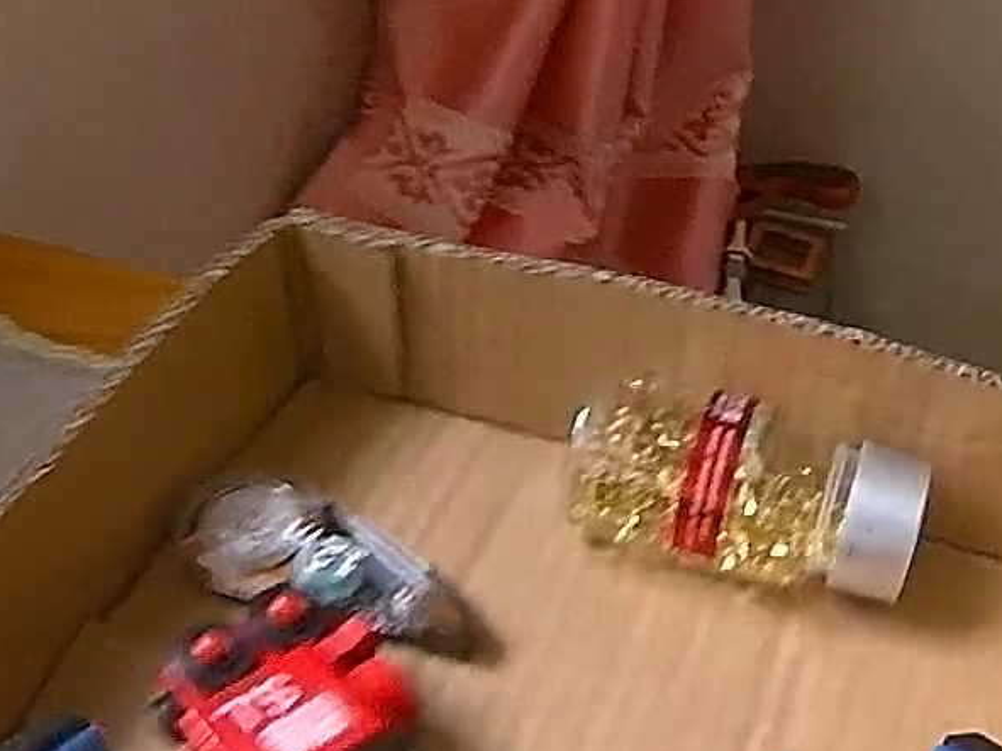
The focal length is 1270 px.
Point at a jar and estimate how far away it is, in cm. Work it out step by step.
Location: (692, 478)
Edges: (568, 443), (918, 533)
Size in pixels = √((918 - 568)² + (533 - 443)²) = 361 px
Actual size ≈ 9.2 cm
Distance from the camera = focal length · actual size / size in pixels = 1270 · 9.2 / 361 = 32.4 cm
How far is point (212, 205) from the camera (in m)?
0.763
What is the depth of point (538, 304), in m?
0.349
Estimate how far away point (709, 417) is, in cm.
31.8
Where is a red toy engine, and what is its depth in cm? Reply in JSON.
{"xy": [287, 707], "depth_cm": 26.4}
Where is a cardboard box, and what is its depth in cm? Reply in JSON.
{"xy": [417, 378], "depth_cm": 38.2}
